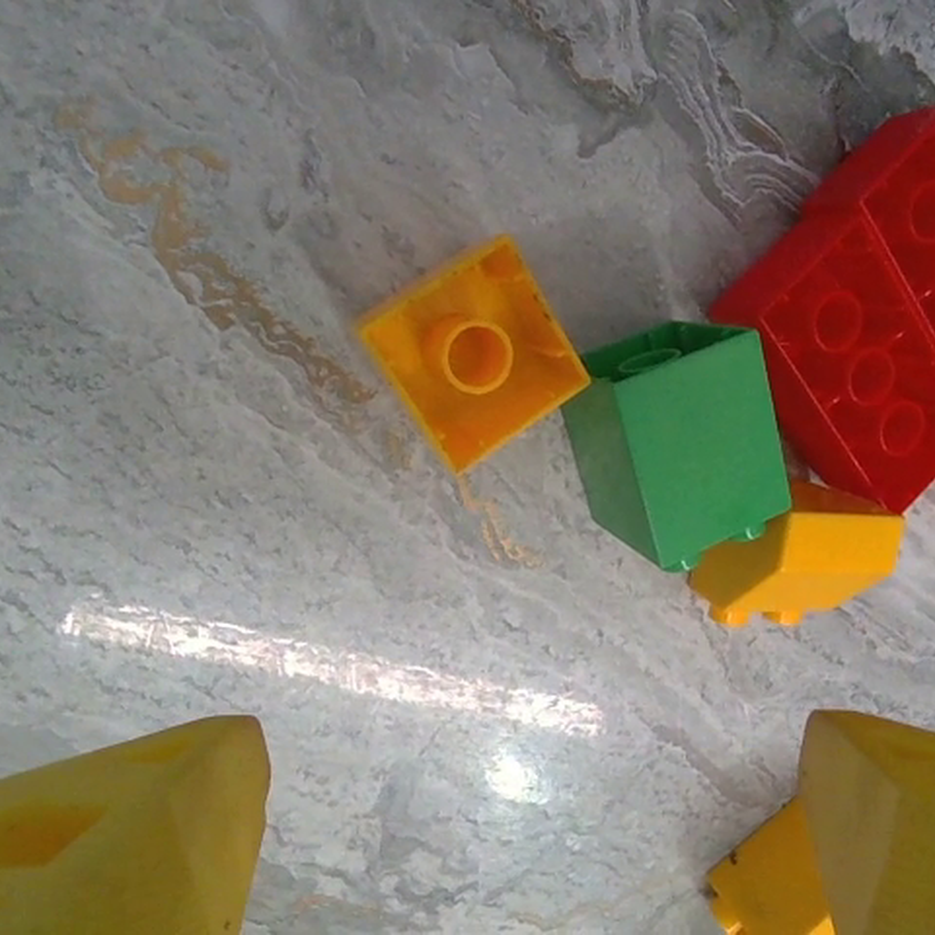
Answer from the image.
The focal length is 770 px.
Query: If a curtain were drawn across the photo starting from the right edge, would the small green studded plastic brick at column 673, row 429 be hidden before the centre is?
Result: yes
Query: Suppose the yellow plastic brick at column 468, row 341 is dragged straight away from the small green studded plastic brick at column 673, row 429. Which way does it move in the camera's view, left or right?
Result: left
